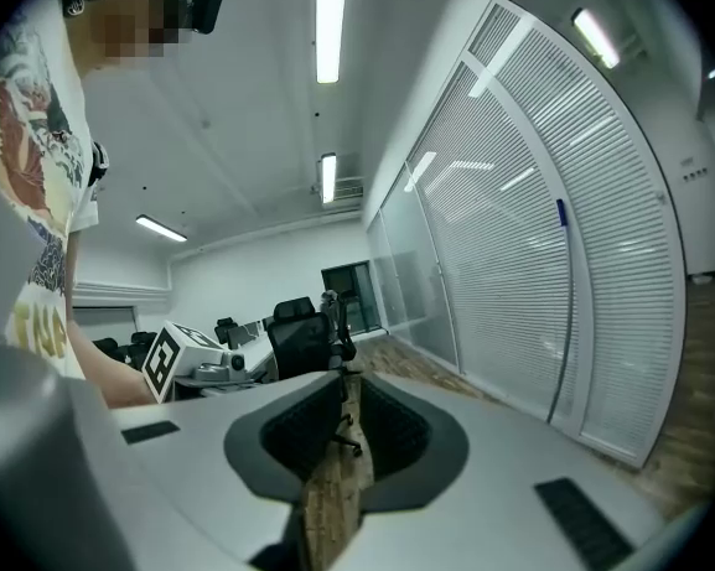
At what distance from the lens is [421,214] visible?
1856 millimetres

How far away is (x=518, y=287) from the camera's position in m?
0.98

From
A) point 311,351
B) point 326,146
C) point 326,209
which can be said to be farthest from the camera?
point 326,209

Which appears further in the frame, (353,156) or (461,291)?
(353,156)

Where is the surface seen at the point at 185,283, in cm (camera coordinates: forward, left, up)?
(348.5, 411.4, 3.2)

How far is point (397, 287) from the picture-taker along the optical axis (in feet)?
10.11

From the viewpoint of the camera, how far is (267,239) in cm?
394.7

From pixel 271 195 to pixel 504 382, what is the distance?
4.53 metres

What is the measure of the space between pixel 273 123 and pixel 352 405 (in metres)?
3.66

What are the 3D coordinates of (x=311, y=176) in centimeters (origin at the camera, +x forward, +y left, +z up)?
(330.4, 89.5, 216.0)

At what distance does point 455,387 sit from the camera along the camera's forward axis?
158.7 centimetres

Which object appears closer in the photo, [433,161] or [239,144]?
[433,161]

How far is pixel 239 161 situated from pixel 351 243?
2.82 m

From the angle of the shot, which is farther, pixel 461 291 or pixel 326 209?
pixel 326 209

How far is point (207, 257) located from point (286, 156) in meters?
2.96

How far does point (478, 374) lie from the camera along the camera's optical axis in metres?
1.47

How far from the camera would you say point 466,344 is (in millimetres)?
1595

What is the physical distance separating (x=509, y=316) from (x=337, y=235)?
378.1 cm

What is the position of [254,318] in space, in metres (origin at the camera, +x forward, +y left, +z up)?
(3.849, 2.312, -0.769)

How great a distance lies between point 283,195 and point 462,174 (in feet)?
11.48

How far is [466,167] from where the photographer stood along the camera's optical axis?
1.11 meters

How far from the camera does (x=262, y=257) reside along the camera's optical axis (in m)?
3.92

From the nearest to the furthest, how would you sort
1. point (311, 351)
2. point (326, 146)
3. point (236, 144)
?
point (311, 351) < point (236, 144) < point (326, 146)
